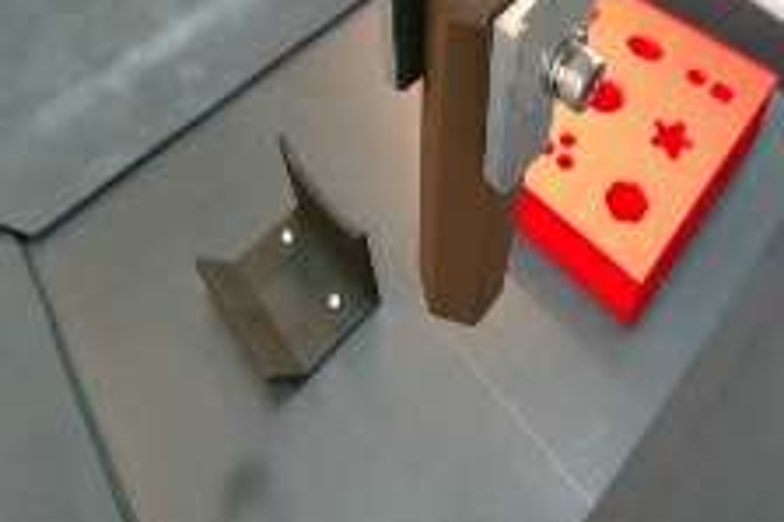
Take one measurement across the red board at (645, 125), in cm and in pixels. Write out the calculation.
Physical span: about 23.3 cm
Opposite edges: (568, 270), (695, 32)
Span in the image = sqrt((695 - 568)^2 + (270 - 32)^2) = 270 px
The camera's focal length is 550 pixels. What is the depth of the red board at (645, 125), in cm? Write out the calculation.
Distance = focal length * physical span / span in the image = 550 * 23.3 / 270 = 47.5 cm
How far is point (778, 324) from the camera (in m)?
0.38
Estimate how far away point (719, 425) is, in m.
0.35
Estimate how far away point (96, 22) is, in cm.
57.1
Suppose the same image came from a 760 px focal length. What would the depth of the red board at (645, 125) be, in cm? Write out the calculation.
Distance = focal length * physical span / span in the image = 760 * 23.3 / 270 = 65.6 cm
